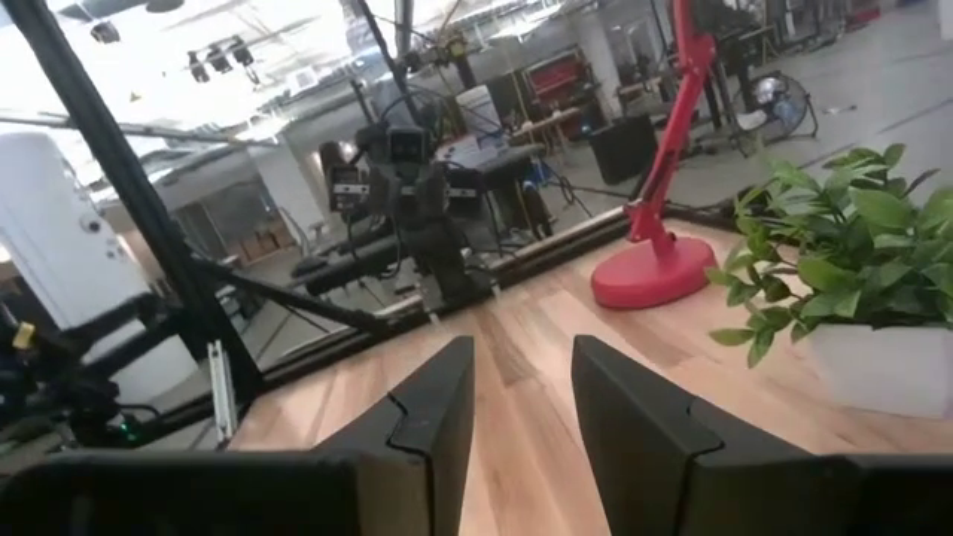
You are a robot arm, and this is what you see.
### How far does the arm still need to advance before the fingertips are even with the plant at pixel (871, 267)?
13.2 centimetres

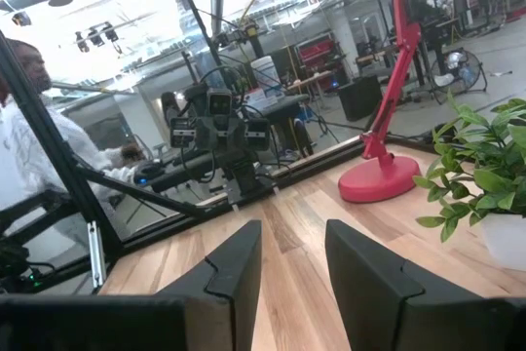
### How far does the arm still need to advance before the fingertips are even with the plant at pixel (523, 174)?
13.5 centimetres

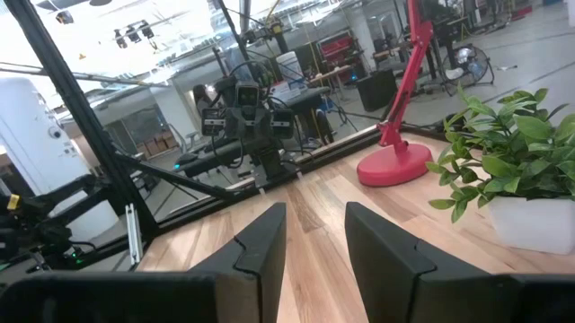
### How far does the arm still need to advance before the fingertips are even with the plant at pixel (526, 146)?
13.8 centimetres

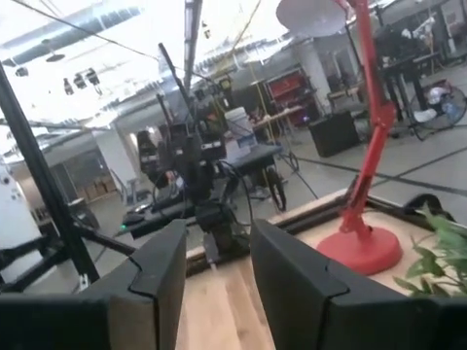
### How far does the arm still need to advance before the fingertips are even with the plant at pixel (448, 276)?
18.6 centimetres

